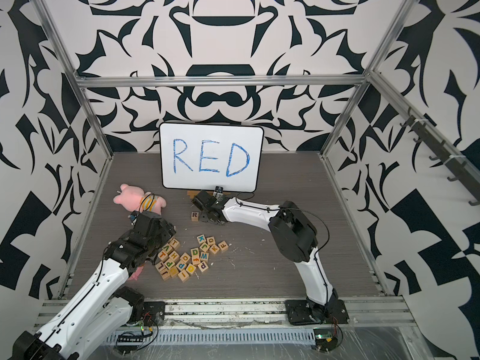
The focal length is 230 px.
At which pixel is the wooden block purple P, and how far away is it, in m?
(202, 266), 0.830 m
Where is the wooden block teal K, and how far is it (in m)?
(201, 238), 0.898 m
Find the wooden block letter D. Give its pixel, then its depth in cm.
(195, 252), 86.2 cm
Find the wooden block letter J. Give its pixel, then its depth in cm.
(204, 247), 87.7 cm
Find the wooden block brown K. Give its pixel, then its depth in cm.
(214, 248), 87.2 cm
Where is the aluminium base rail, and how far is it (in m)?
(271, 315), 0.764 m
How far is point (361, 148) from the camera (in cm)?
100.1
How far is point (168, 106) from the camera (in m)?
1.06
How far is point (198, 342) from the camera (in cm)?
71.1
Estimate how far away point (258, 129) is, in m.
0.89
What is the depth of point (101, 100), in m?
1.02
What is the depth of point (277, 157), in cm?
124.4
